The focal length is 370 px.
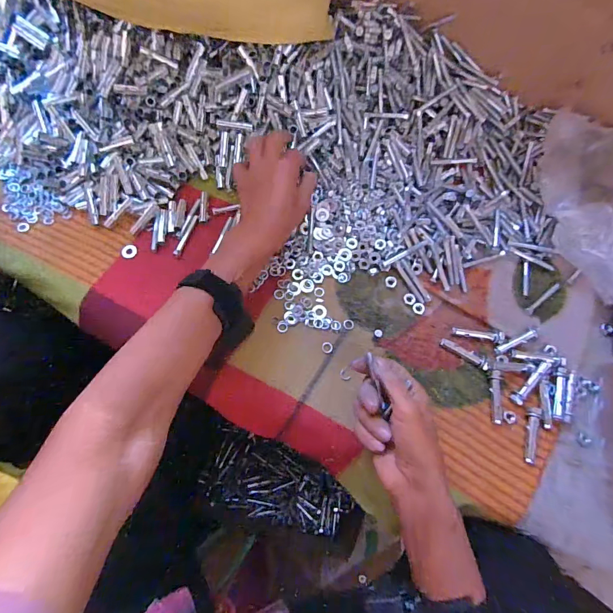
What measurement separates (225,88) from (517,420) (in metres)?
0.49

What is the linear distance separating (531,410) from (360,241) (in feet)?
0.86

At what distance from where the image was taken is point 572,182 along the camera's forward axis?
45.3cm

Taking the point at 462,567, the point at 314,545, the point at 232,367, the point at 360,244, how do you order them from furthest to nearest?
the point at 314,545, the point at 360,244, the point at 232,367, the point at 462,567

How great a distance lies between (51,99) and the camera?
1.437 feet

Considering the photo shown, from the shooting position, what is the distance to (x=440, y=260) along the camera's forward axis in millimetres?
431

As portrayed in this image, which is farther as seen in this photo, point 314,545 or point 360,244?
point 314,545

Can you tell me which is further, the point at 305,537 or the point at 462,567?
the point at 305,537

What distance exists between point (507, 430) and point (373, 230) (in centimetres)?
26.4

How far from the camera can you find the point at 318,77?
0.45 metres

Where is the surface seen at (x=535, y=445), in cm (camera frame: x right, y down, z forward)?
(23.8, 14.5, 38.5)

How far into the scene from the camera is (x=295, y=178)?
0.40 m

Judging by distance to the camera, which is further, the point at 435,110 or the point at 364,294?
the point at 435,110

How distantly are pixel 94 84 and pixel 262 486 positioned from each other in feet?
2.07

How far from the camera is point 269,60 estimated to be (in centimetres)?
42.4

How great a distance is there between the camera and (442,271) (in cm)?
43.2

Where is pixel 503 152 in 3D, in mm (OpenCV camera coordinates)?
(259, -203, 485)

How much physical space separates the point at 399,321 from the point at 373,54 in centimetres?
33.3

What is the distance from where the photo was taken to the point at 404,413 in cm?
30.6

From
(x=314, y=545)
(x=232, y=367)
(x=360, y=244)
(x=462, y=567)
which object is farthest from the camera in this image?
(x=314, y=545)

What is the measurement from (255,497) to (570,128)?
709mm

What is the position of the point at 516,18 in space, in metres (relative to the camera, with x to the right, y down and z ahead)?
(0.255, -0.349, 0.448)

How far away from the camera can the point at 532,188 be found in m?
0.46
